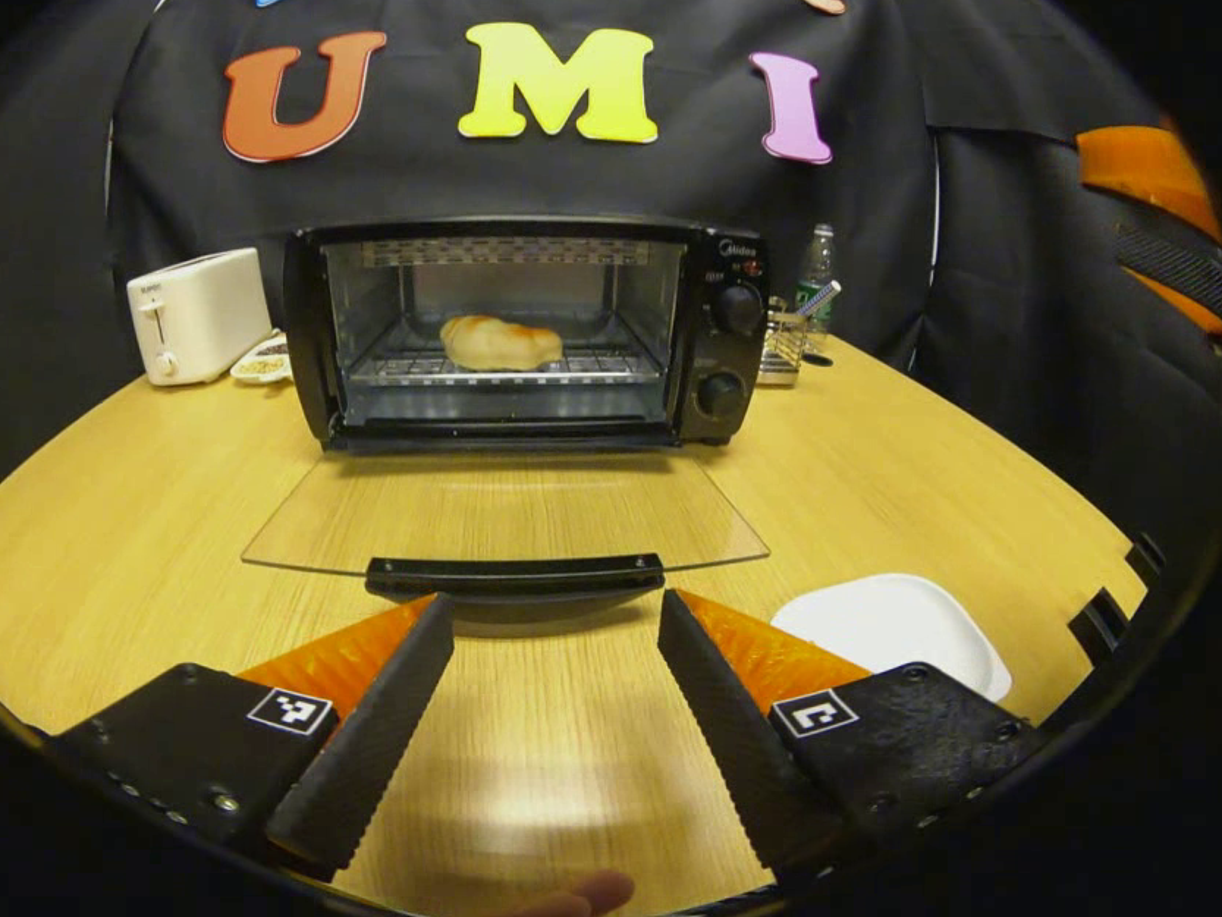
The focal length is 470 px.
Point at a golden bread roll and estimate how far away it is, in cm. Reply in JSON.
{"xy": [499, 342], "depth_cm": 32.9}
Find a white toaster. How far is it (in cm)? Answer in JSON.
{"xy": [195, 313], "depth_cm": 39.6}
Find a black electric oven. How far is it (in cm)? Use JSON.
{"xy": [726, 333], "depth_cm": 30.6}
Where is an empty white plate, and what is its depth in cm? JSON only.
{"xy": [888, 627], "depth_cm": 17.4}
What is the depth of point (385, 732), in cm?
7.4
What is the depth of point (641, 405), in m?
0.36
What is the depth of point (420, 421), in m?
0.33
